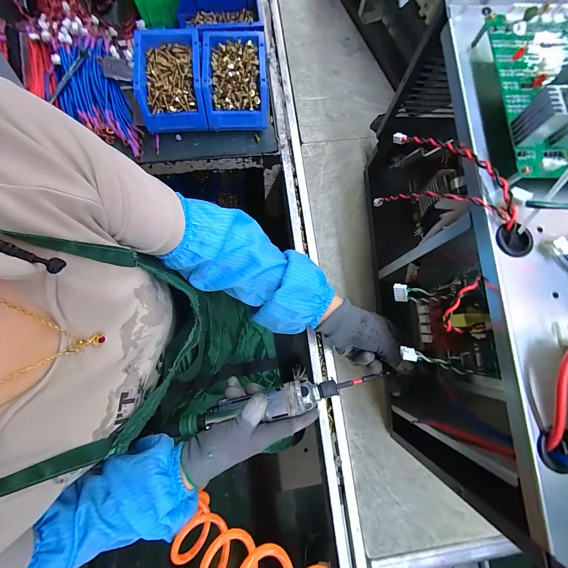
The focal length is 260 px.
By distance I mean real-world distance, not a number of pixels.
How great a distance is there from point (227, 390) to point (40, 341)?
22.8 cm

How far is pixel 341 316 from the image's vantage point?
342 mm

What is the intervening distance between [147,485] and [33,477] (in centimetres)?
14.5

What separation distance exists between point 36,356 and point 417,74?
62.6 cm

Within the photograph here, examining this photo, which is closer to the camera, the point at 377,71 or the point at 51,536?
the point at 51,536

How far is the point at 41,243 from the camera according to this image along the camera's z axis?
16.3 centimetres

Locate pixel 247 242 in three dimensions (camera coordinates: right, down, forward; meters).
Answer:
(-0.046, -0.053, 0.327)

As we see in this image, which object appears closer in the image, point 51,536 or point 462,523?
point 51,536

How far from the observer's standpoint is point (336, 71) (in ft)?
1.815

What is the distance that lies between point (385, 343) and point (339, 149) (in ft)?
1.267

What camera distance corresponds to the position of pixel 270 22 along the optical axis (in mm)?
563

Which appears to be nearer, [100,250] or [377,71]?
[100,250]

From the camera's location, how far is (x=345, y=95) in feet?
1.752

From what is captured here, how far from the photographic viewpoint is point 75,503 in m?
0.277

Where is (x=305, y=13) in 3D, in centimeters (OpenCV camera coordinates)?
(4.7, -59.9, 56.9)

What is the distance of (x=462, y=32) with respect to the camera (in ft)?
0.879

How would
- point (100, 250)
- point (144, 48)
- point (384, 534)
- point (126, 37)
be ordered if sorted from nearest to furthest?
point (100, 250), point (384, 534), point (144, 48), point (126, 37)

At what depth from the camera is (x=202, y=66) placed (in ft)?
1.451

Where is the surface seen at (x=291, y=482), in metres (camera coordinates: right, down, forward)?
(0.028, 0.703, 0.911)

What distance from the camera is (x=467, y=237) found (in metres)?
0.318

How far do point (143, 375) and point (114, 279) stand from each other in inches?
3.95

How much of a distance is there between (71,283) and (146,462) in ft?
0.749

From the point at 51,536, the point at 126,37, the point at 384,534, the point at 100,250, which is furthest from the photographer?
the point at 126,37
